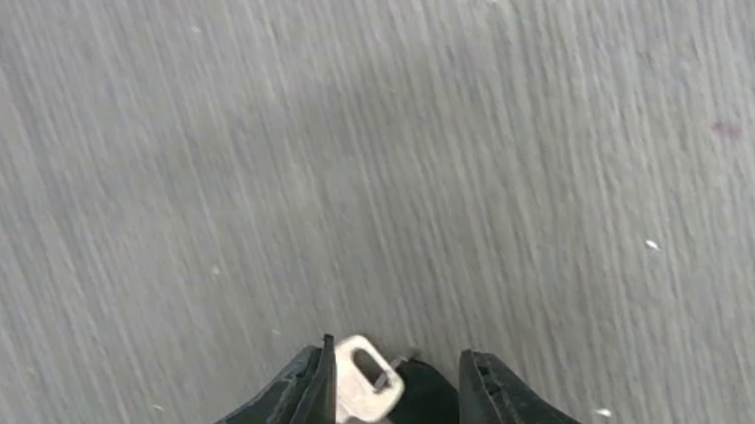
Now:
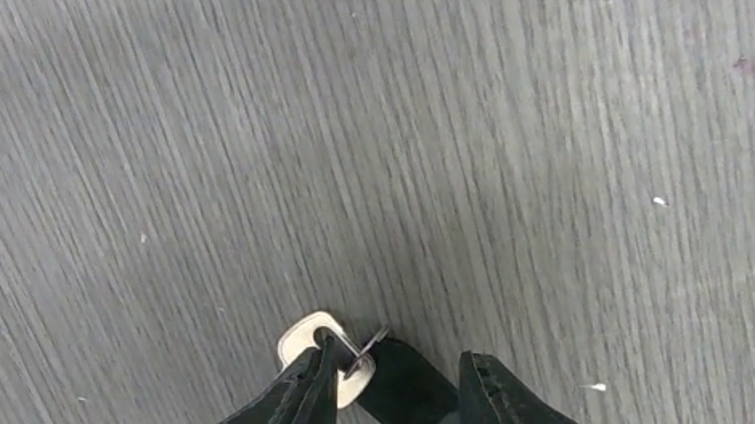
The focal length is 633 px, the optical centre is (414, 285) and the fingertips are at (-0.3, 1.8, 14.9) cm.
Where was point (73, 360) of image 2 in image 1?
[153, 373]
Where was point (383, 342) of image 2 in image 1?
[410, 363]
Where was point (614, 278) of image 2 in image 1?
[614, 313]
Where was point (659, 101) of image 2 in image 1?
[648, 159]
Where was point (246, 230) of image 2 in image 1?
[299, 265]
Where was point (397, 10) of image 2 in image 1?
[426, 85]
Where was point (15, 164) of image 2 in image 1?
[120, 208]
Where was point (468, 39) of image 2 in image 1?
[484, 108]
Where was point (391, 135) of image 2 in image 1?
[420, 186]
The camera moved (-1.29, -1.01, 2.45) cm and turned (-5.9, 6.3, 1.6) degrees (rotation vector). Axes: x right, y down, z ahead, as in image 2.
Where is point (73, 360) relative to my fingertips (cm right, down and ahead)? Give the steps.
Match in image 1: (153, 373)
Lens distortion: small
With the camera's turn undone = (153, 373) rotated by (5.9, -6.3, -1.6) degrees = (72, 319)
Shift in y = 319 - 360 = -41 px
Pixels from centre = 319 - 285 = 34 px
Depth = (focal length * move down - pixels from centre * move ahead) / shift = (633 * (-1.01) - 34 * 2.45) / (-41) = (-639.33 - 83.3) / (-41) = -722.63 / (-41) = 17.6 cm
Right of the camera = (x - centre x) * depth / focal length = (73 - 414) * 17.6 / 633 = -9.5 cm
Down from the camera = (y - centre y) * depth / focal length = (360 - 285) * 17.6 / 633 = 2.1 cm
Offset = (right, down, depth) - fingertips = (-9.5, 2.1, 17.6) - (-0.3, 1.8, 14.9) = (-9.2, 0.3, 2.7) cm
Is that point where the fingertips would close? no
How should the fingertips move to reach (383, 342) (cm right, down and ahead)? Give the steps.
Match in image 1: (410, 363)
Lens distortion: small
With the camera's turn undone = (410, 363) rotated by (5.9, -6.3, -1.6) degrees = (342, 299)
Shift in y = 299 - 342 = -43 px
Pixels from centre = 299 - 285 = 14 px
Depth = (focal length * move down - pixels from centre * move ahead) / shift = (633 * (-1.01) - 14 * 2.45) / (-43) = (-639.33 - 34.3) / (-43) = -673.63 / (-43) = 15.7 cm
Right of the camera = (x - centre x) * depth / focal length = (383 - 414) * 15.7 / 633 = -0.8 cm
Down from the camera = (y - centre y) * depth / focal length = (342 - 285) * 15.7 / 633 = 1.4 cm
Offset = (right, down, depth) - fingertips = (-0.8, 1.4, 15.7) - (-0.3, 1.8, 14.9) = (-0.5, -0.4, 0.8) cm
Is that point where the fingertips would close? maybe
